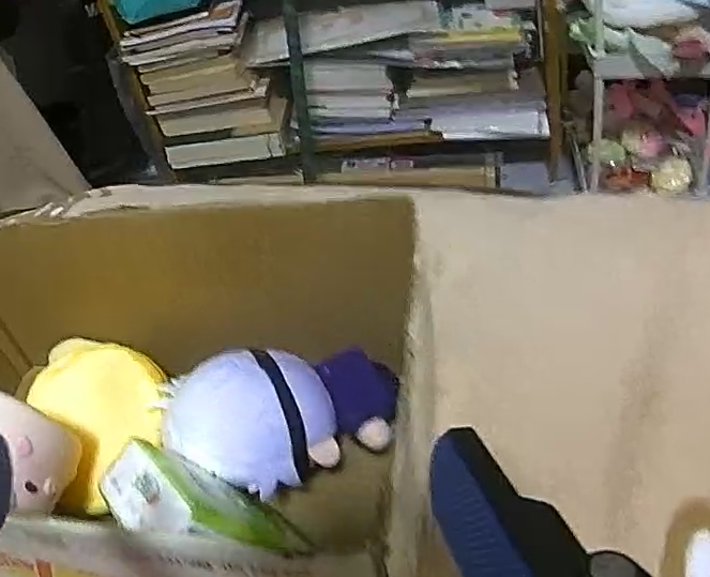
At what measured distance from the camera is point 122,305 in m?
0.307

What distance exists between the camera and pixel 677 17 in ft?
2.388

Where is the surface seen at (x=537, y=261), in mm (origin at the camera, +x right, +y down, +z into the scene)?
(107, -15, 376)

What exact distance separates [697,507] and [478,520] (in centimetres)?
21.5

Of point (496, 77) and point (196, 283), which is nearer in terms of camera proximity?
point (196, 283)

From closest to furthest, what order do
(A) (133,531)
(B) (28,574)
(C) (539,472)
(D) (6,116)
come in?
(A) (133,531) < (B) (28,574) < (C) (539,472) < (D) (6,116)

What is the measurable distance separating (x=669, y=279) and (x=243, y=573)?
0.290 metres

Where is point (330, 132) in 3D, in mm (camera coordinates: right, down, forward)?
(-36, -249, 1039)

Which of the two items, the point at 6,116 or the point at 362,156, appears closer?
the point at 6,116

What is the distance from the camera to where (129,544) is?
0.163 metres

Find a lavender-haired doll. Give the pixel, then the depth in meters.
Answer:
[256, 414], 0.246 meters

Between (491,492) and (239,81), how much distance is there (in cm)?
97.3

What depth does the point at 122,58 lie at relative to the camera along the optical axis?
94.5cm

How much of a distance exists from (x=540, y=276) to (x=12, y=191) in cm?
96.8

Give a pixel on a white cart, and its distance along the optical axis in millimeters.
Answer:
(652, 34), 739 millimeters

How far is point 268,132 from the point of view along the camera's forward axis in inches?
41.33

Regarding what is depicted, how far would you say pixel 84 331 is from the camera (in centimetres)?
32.6

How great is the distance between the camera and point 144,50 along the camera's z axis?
946 mm

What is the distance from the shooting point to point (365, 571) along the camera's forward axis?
15.6 cm

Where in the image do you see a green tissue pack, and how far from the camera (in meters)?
(192,495), 0.200 meters
